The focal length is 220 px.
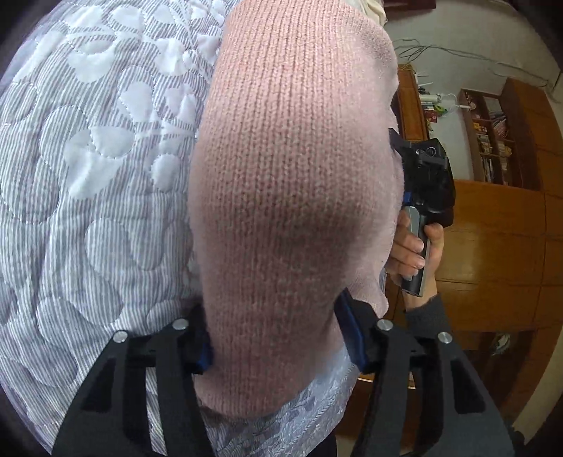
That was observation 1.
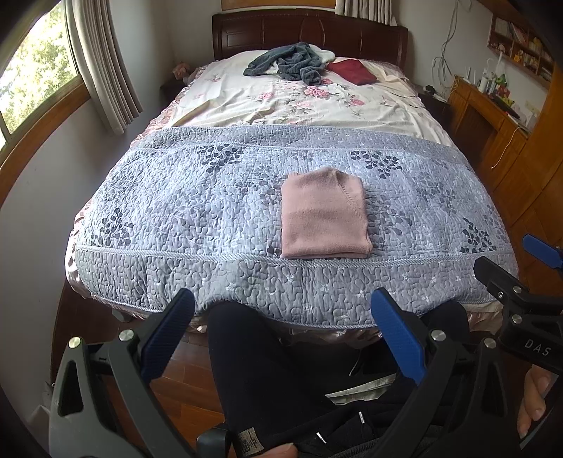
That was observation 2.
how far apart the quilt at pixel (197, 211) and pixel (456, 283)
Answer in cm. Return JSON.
{"answer_cm": 75.6}
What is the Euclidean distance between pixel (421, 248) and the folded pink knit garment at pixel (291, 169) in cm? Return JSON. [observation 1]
{"answer_cm": 24.3}
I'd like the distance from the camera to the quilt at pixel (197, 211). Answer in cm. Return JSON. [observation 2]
{"answer_cm": 58.7}
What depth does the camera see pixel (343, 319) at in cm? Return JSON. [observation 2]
{"answer_cm": 45.6}
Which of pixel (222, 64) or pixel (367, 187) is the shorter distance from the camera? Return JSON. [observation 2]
{"answer": "pixel (367, 187)"}
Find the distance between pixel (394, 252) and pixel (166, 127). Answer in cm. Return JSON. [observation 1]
{"answer_cm": 26.9}
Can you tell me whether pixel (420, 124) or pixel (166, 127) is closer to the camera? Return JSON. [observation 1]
{"answer": "pixel (166, 127)"}
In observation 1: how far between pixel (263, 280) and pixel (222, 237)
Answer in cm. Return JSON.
{"answer_cm": 2.1}
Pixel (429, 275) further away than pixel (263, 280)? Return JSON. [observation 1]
{"answer": true}
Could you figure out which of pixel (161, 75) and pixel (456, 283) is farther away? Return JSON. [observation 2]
{"answer": "pixel (161, 75)"}
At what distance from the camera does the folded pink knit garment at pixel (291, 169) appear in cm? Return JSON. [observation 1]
{"answer_cm": 6.9}
